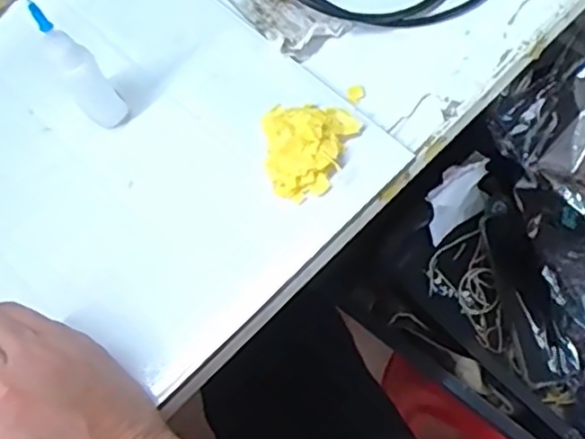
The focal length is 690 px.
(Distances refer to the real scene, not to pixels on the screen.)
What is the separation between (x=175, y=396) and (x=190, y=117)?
0.17 m

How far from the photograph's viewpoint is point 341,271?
589 millimetres

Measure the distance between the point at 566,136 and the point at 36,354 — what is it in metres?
0.43

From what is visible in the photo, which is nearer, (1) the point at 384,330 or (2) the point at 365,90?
(2) the point at 365,90

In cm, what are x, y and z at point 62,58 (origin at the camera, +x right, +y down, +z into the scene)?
(-12.5, -8.8, 39.8)

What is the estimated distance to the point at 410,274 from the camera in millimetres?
641

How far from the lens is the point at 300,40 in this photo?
442 mm

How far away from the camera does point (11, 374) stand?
0.998 feet

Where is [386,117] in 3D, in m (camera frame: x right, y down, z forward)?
(0.058, -0.062, 0.419)

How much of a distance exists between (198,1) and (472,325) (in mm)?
358

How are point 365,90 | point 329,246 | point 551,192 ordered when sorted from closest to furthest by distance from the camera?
1. point 329,246
2. point 365,90
3. point 551,192

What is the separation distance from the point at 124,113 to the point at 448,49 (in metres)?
0.20

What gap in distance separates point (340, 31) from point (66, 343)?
251 mm

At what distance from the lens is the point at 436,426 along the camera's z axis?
90.0 centimetres

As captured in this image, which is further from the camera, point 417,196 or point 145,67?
point 417,196

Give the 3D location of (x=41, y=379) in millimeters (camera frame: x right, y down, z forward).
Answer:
(-106, 68, 309)

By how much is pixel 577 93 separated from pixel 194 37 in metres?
0.31

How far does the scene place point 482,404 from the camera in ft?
1.75

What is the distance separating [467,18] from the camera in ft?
1.44

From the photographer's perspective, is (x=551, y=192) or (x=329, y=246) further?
(x=551, y=192)

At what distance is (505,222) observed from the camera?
637 mm

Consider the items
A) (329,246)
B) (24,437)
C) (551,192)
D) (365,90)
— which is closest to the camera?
(24,437)

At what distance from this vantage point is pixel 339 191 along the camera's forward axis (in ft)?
1.29
